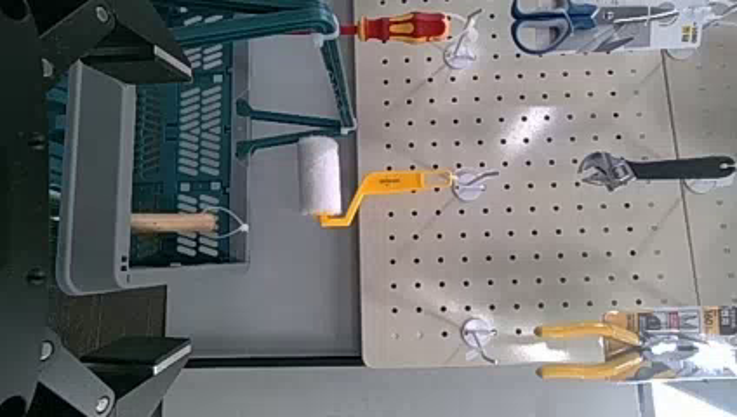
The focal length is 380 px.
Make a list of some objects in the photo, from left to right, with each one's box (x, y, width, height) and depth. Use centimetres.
- wooden handle tool: [130, 214, 87, 21], 32.3 cm
- white paint roller: [299, 136, 43, 79], 37.5 cm
- red yellow screwdriver: [341, 12, 109, 31], 41.2 cm
- beige pegboard: [355, 0, 342, 368], 45.3 cm
- white hook: [443, 9, 40, 61], 48.8 cm
- white hook: [452, 169, 47, 33], 46.3 cm
- yellow pliers: [534, 321, 130, 58], 35.8 cm
- beige pegboard: [667, 26, 70, 280], 47.2 cm

